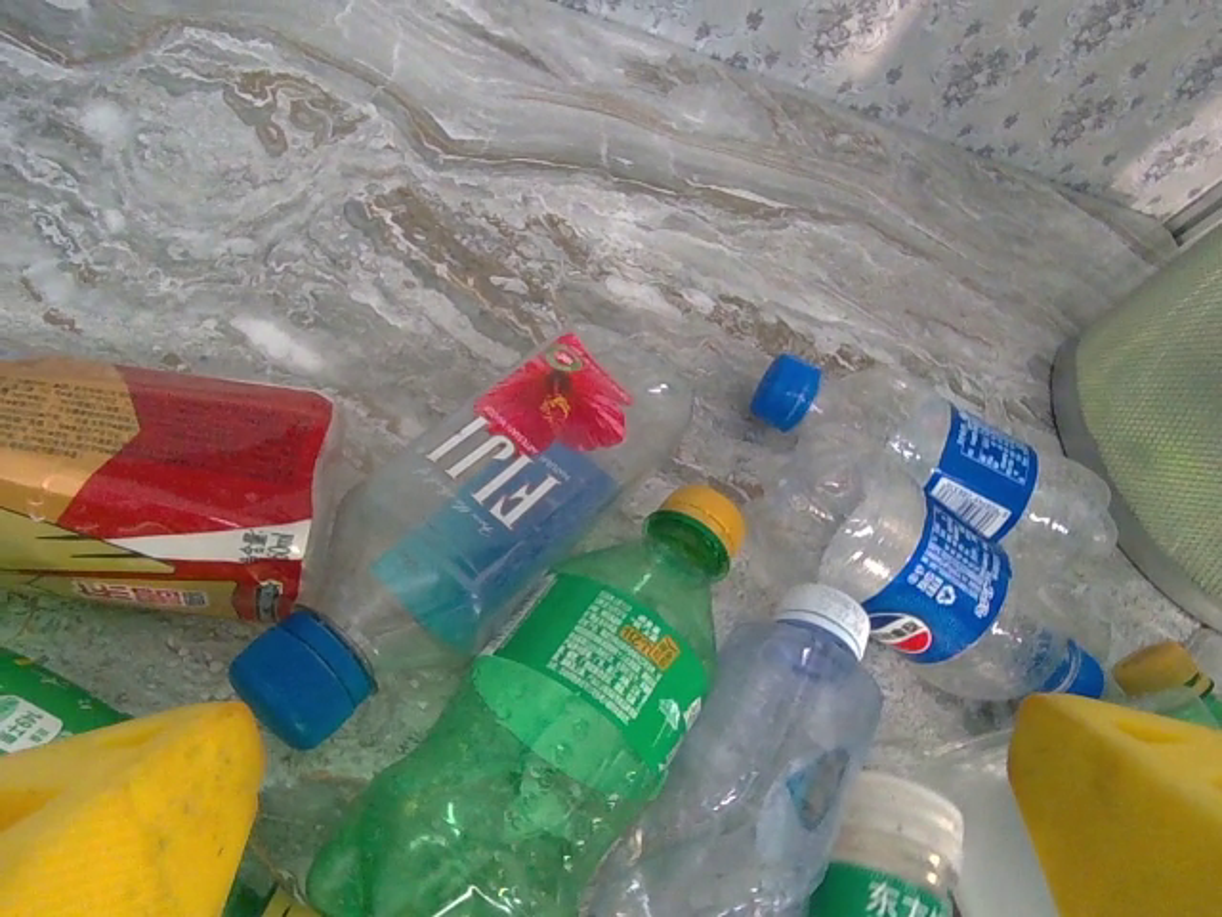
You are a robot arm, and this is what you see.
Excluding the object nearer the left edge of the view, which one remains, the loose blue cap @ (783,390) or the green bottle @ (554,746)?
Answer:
the loose blue cap
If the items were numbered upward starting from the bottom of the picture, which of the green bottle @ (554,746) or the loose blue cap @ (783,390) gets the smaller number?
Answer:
the green bottle
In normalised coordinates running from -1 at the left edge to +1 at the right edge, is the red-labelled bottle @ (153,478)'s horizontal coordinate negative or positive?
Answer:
negative
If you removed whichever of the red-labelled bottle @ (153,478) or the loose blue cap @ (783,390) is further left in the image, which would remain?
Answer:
the loose blue cap
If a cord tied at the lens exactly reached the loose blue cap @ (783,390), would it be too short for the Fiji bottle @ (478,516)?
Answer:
no
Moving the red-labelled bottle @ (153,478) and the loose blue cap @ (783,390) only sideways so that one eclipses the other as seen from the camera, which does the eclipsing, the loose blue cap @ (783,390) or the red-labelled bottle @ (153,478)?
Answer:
the red-labelled bottle
